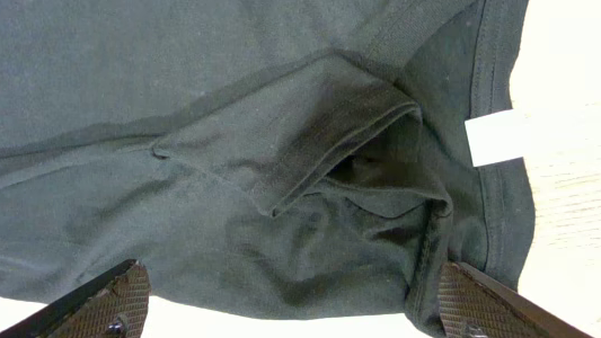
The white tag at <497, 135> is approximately 1.3 inches in width.
